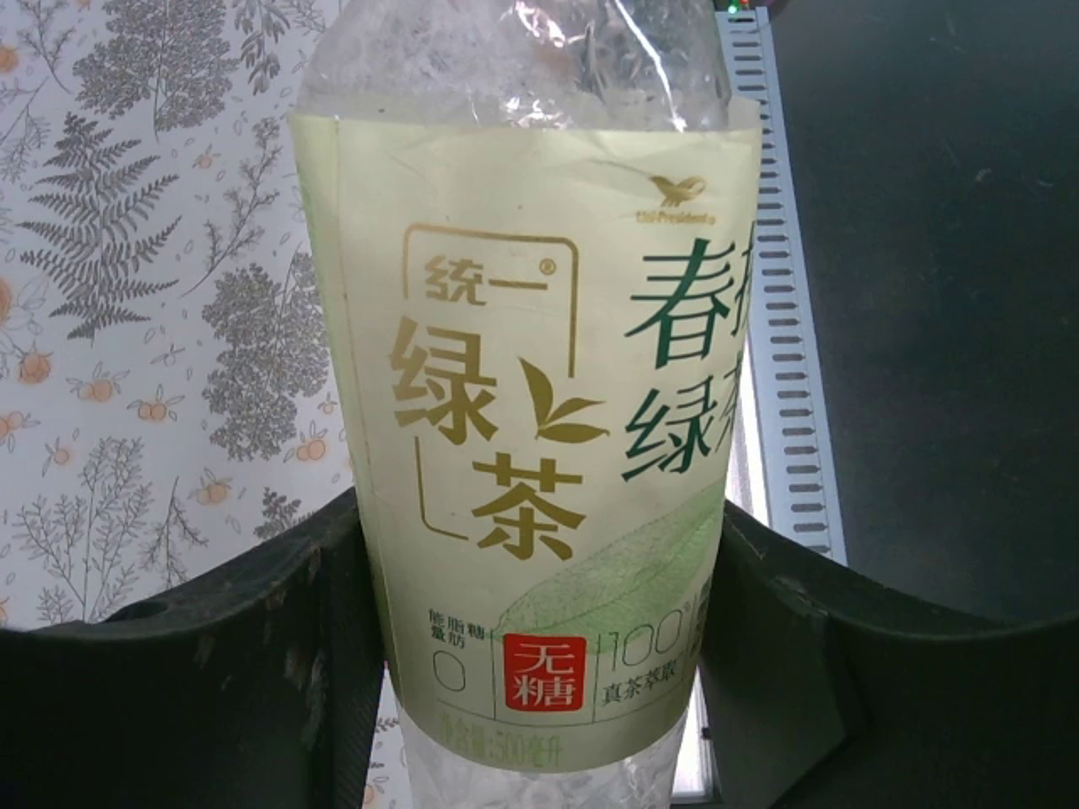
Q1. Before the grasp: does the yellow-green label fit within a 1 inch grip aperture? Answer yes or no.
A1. no

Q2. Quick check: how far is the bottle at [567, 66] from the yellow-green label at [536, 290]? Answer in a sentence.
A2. Between the bottle at [567, 66] and the yellow-green label at [536, 290], the distance is 0.9 inches.

